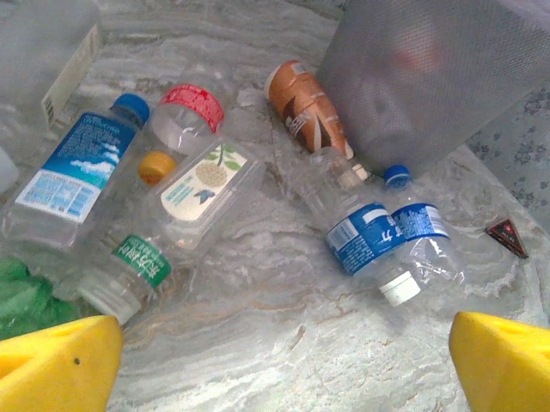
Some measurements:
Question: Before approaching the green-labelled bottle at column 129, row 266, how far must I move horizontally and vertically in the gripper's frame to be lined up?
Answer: Left 10.1 cm / down 5.9 cm.

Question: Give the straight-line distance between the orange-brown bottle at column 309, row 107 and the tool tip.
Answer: 32.3 cm.

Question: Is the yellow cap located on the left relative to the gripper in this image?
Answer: Yes.

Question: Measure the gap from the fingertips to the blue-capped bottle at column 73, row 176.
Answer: 20.0 cm.

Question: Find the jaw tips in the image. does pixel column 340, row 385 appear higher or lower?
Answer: Lower.

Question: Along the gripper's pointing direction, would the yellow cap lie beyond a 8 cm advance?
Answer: Yes.

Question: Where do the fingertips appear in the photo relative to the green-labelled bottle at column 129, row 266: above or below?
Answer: Below.

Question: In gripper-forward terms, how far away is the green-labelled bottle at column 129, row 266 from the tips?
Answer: 11.2 cm.

